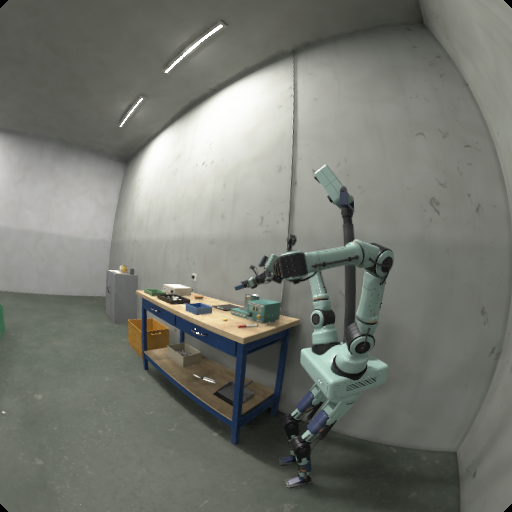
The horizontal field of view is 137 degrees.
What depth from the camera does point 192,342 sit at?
2.33m

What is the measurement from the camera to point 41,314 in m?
2.35

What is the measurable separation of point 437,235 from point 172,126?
4.37 meters

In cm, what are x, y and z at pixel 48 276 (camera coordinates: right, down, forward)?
(-521.8, 51.6, 358.2)

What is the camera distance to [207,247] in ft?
7.50

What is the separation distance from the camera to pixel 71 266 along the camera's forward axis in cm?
411.9

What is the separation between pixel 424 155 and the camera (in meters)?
1.05

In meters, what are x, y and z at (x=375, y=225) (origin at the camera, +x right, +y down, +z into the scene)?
(0.800, -0.204, 1.275)

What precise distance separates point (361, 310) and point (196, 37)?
10.704ft

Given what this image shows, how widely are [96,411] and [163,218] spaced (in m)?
2.68

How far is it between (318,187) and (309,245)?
1.509 feet

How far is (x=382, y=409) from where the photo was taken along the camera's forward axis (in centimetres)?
105.3

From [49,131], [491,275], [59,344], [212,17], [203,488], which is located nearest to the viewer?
[203,488]

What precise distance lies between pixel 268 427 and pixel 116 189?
6387 millimetres

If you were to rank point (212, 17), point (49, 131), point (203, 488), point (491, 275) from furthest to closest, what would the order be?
point (49, 131) > point (212, 17) > point (491, 275) > point (203, 488)

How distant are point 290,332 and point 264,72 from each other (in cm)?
301.5

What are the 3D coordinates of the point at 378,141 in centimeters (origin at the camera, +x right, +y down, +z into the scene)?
(91.5, -85.5, 126.3)

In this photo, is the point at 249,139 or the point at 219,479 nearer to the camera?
the point at 219,479

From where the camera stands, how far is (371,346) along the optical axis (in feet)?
2.17

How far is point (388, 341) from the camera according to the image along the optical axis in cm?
113.7

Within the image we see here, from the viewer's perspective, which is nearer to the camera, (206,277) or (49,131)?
(206,277)

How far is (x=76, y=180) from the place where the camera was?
4.02 metres

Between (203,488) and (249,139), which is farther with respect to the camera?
(249,139)
